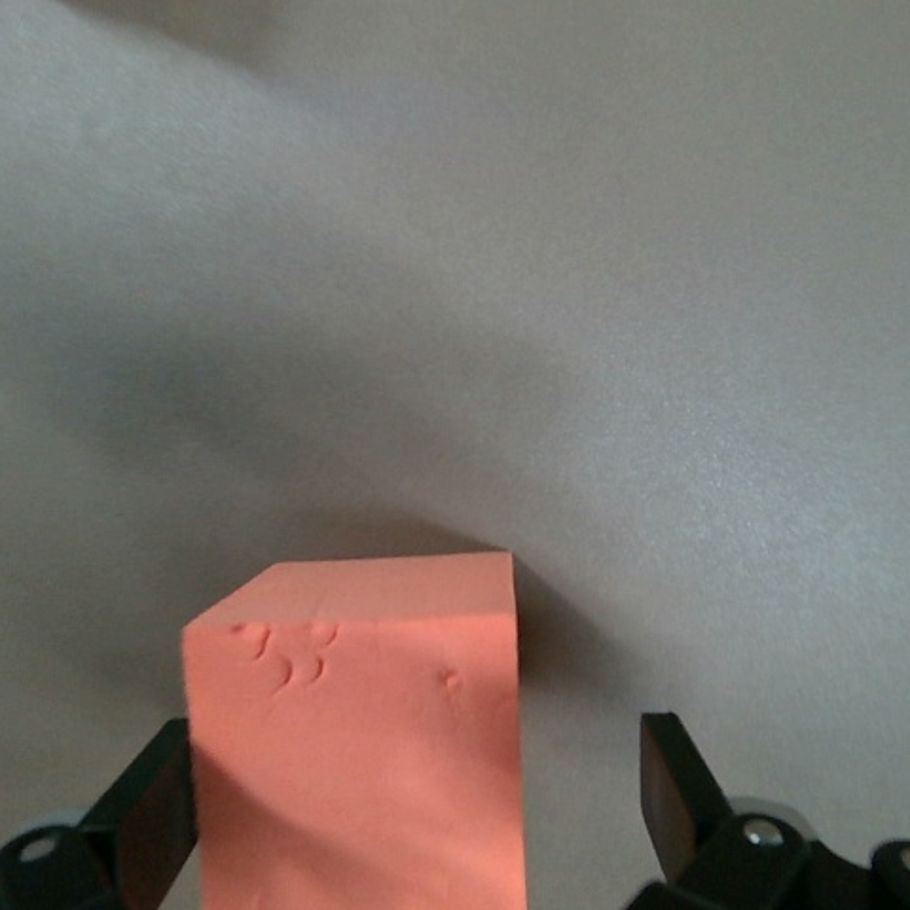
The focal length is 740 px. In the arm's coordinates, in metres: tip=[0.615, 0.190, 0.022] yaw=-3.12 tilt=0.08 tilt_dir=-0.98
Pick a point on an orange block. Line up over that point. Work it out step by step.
Orange block: at (361, 738)
Where the gripper would land: (426, 725)
Error right in the image ≈ -0.008 m
Error up in the image ≈ 0.012 m
Image right, in the arm's axes = (cos(yaw), sin(yaw)) = (cos(-3.12), sin(-3.12)) = (-1.000, -0.022)
Image up, in the arm's axes = (-sin(yaw), cos(yaw)) = (0.022, -1.000)
Move = error right × image right + error up × image up = -0.008 × (-1.000, -0.022) + 0.012 × (0.022, -1.000) = (0.008, -0.012) m
Target = tip + move = (0.615, 0.190) + (0.008, -0.012) = (0.623, 0.178) m
Distance to move = √(0.008² + (-0.012)²) = 0.014 m
Already lined up (within 0.02 m)? 0.014 < 0.02, so yes
